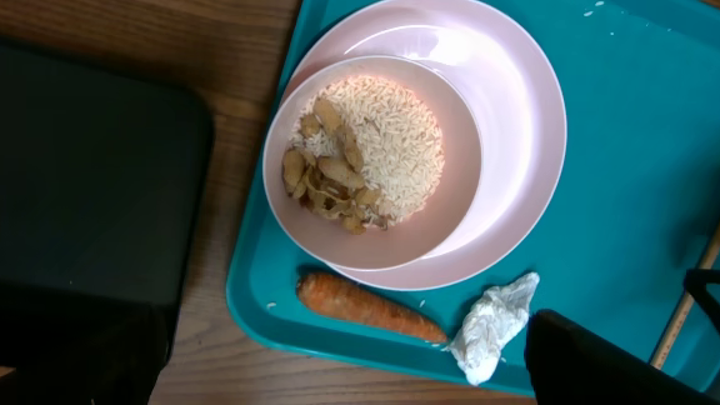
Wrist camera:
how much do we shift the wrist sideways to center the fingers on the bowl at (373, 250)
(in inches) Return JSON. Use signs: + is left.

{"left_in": -0.6}

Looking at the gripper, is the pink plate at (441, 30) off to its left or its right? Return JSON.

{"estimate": "right"}

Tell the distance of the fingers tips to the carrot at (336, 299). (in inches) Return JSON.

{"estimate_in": 6.9}

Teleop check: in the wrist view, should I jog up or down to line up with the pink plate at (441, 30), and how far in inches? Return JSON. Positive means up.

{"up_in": 1.8}

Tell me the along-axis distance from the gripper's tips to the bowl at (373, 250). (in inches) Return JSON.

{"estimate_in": 5.2}

